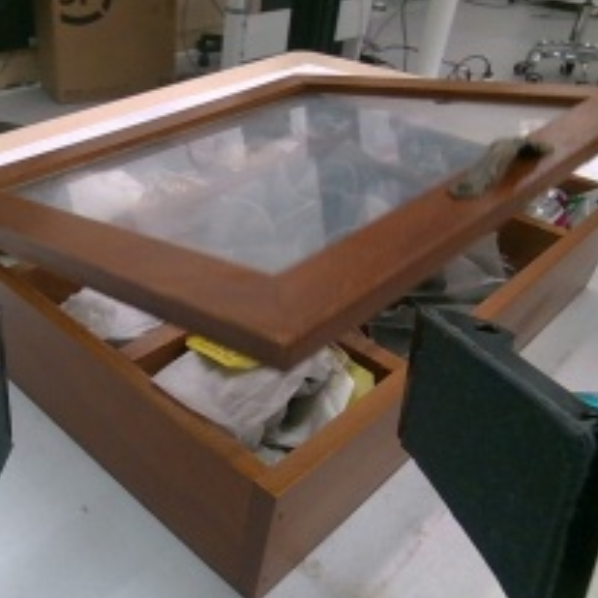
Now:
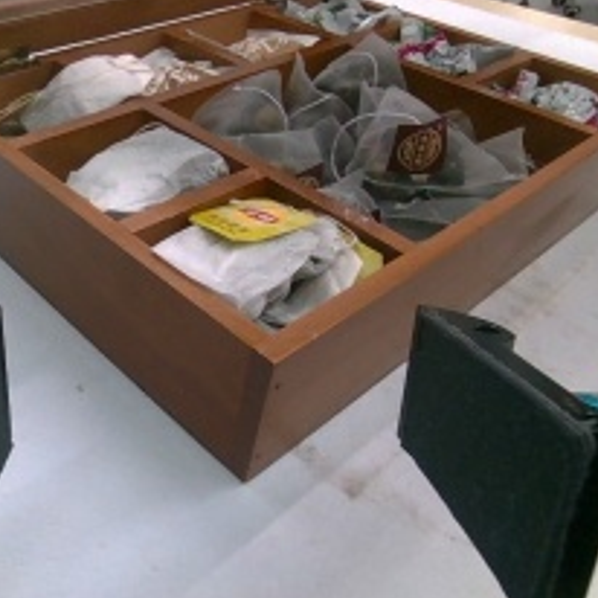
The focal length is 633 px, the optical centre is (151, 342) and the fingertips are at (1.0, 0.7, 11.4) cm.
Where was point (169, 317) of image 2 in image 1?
[171, 446]
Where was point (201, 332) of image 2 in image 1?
[203, 461]
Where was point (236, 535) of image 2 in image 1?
out of view
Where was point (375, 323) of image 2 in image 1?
[372, 439]
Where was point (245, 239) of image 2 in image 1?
[240, 365]
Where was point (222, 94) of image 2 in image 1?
[210, 206]
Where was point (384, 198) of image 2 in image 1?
[370, 308]
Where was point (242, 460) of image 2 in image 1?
[249, 582]
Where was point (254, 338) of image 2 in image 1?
[255, 471]
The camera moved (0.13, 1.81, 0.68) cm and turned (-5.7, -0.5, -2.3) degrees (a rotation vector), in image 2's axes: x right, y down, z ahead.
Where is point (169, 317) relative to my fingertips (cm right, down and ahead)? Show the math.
In image 1: (171, 446)
Lens distortion: small
Without the rotation = (171, 446) rotated by (5.7, 0.5, 2.3) degrees = (173, 383)
Parallax in y = 383 - 317 = 66 px
Pixels from centre = 383 - 342 = 41 px
Depth = (focal length * move down - pixels from centre * move ahead) / parallax = (633 * 1.81 - 41 * 0.68) / 66 = (1145.73 - 27.88) / 66 = 1117.85 / 66 = 16.9 cm
Right of the camera = (x - centre x) * depth / focal length = (169 - 151) * 16.9 / 633 = 0.5 cm
Down from the camera = (y - centre y) * depth / focal length = (317 - 342) * 16.9 / 633 = -0.7 cm
From the fingertips = (right, down, depth) - fingertips = (0.5, -0.7, 16.9) - (1.0, 0.7, 11.4) = (-0.5, -1.4, 5.5) cm
Between the fingers? no
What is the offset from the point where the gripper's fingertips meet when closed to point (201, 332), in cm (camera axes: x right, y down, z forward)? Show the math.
In image 1: (203, 461)
Lens distortion: small
Without the rotation = (203, 461) rotated by (5.7, 0.5, 2.3) degrees = (204, 399)
Parallax in y = 399 - 332 = 67 px
Pixels from centre = 399 - 342 = 57 px
Depth = (focal length * move down - pixels from centre * move ahead) / parallax = (633 * 1.81 - 57 * 0.68) / 67 = (1145.73 - 38.76) / 67 = 1106.97 / 67 = 16.5 cm
Right of the camera = (x - centre x) * depth / focal length = (201 - 151) * 16.5 / 633 = 1.3 cm
Down from the camera = (y - centre y) * depth / focal length = (332 - 342) * 16.5 / 633 = -0.3 cm
From the fingertips = (right, down, depth) - fingertips = (1.3, -0.3, 16.5) - (1.0, 0.7, 11.4) = (0.3, -1.0, 5.1) cm
Between the fingers? no
